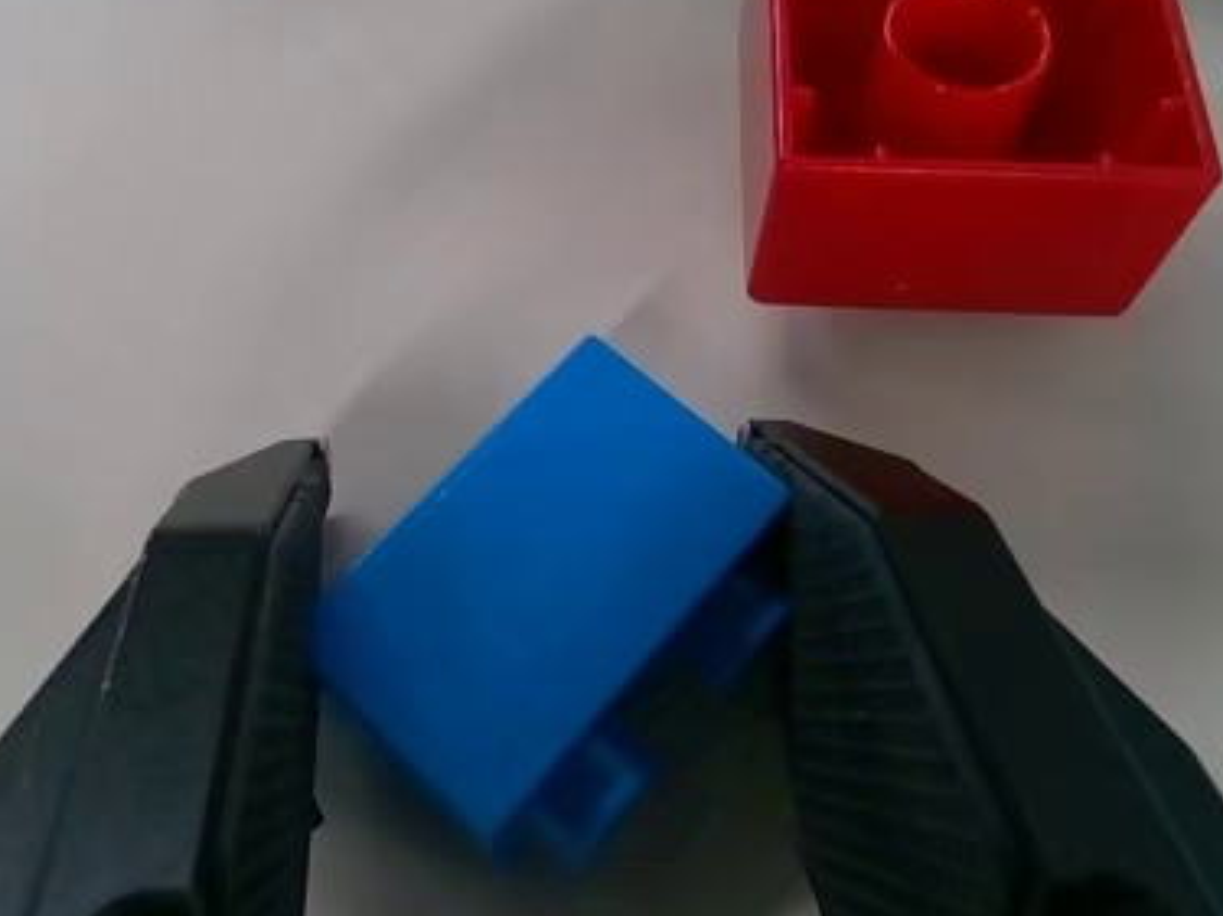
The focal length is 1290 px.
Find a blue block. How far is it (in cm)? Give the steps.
Pixel: (556, 581)
Edge pixels: (411, 773), (720, 433)
Span in the image = √((720 − 411)² + (773 − 433)²) = 459 px
Real span ≈ 3.1 cm
Depth = focal length × real span / span in the image = 1290 × 3.1 / 459 = 8.7 cm
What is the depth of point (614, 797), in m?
0.086
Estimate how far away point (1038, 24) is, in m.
0.098
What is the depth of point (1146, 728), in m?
0.065
